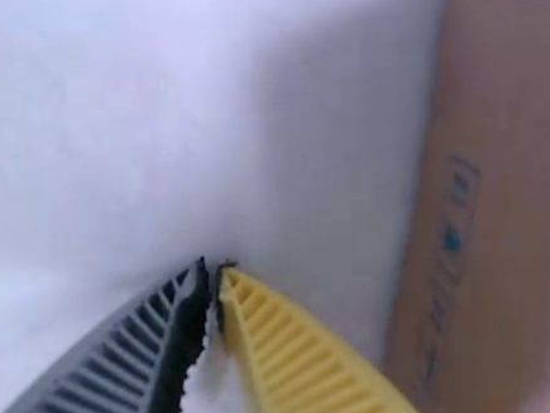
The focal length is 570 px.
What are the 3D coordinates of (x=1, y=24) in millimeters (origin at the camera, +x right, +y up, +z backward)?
(-60, 40, -122)

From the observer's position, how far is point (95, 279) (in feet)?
0.469

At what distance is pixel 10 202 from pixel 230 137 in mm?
55

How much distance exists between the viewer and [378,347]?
0.514ft

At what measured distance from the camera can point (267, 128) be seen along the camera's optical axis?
135 millimetres

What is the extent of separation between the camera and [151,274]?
0.472 ft

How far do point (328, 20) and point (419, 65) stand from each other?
0.024 metres

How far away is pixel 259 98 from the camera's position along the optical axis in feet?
0.435

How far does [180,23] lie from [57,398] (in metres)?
0.080

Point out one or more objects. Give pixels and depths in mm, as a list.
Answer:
- table (37,77): 126 mm

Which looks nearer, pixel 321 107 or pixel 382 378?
pixel 382 378

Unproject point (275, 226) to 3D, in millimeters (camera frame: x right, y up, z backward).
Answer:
(0, -5, -143)

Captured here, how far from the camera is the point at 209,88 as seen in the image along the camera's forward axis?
5.15 inches

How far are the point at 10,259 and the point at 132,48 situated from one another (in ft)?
0.197

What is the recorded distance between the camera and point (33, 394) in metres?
0.091

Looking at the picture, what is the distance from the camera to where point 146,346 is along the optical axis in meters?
0.106
